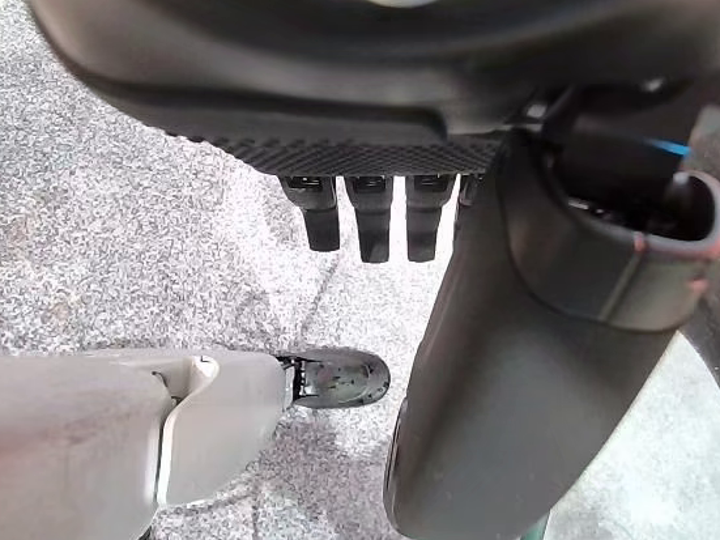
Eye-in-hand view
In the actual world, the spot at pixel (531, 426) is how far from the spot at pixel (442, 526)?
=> Approx. 39 mm.
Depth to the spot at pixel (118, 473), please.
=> Approx. 120 mm.
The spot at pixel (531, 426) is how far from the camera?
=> Approx. 60 mm.
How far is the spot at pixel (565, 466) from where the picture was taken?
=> Approx. 65 mm.
